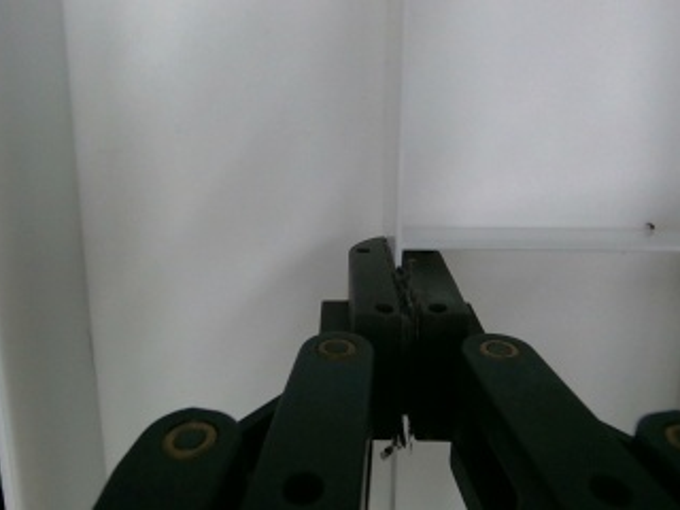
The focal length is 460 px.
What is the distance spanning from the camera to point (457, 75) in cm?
16.3

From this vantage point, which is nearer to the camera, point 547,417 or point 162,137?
point 547,417

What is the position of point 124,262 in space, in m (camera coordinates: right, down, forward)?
(-0.084, 0.003, 0.181)

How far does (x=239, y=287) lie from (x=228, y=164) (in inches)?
1.86

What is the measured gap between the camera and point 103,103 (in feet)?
0.564

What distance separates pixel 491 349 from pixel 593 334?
0.129m

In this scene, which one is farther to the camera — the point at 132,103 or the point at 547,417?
the point at 132,103

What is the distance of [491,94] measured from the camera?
0.537 ft

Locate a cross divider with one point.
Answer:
[591, 239]

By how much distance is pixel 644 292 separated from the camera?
0.176 meters

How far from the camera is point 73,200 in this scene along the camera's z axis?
0.175 meters

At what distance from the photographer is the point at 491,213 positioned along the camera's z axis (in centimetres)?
17.0

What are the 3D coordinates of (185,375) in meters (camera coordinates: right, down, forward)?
(-0.062, 0.048, 0.187)

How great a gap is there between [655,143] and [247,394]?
183 millimetres

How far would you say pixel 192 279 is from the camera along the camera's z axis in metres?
0.181

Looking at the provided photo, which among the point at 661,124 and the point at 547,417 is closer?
the point at 547,417

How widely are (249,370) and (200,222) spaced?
0.062 m

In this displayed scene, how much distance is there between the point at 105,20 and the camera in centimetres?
16.8
